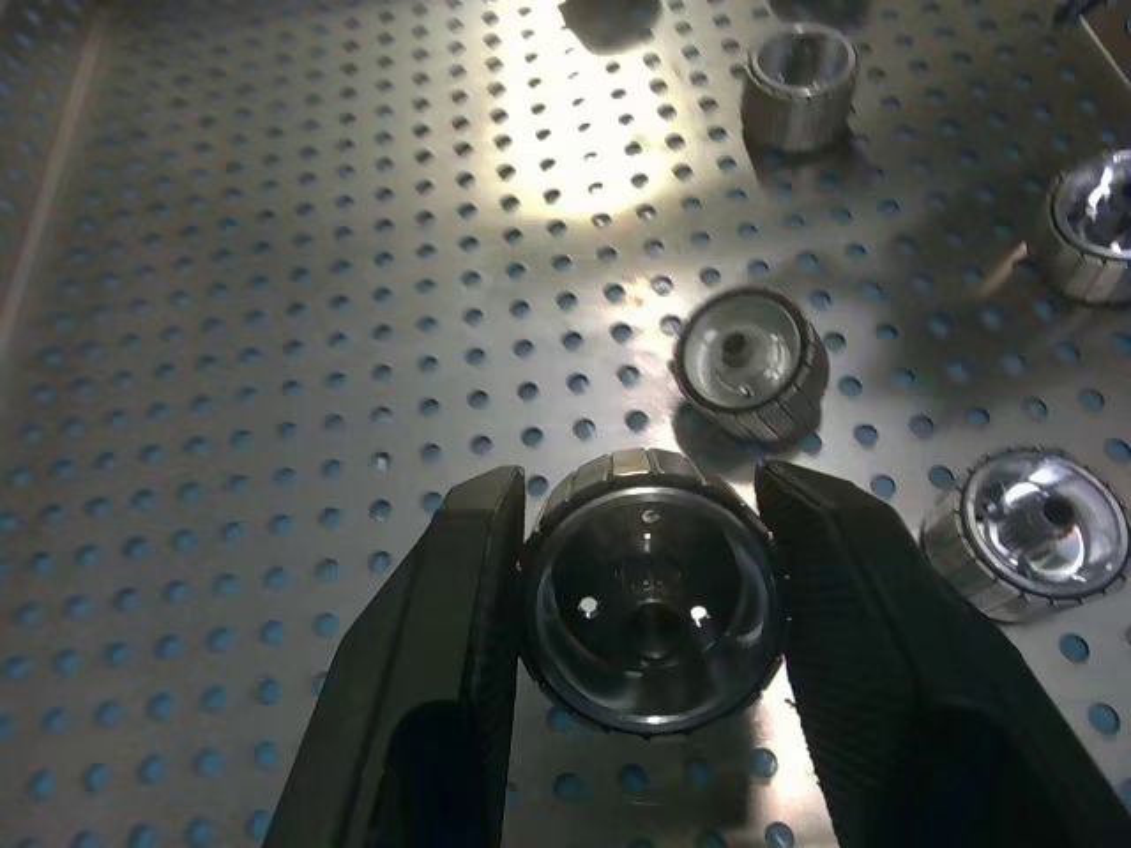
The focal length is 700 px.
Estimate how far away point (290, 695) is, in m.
0.17
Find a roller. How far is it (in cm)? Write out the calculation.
Location: (651, 594)
Edges: (651, 736), (656, 449)
Span in the image = √((656 - 651)² + (736 - 449)²) = 287 px
True span ≈ 3.8 cm
Depth = focal length · true span / span in the image = 700 · 3.8 / 287 = 9.3 cm
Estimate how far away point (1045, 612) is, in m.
0.15
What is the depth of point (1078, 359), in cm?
18.2
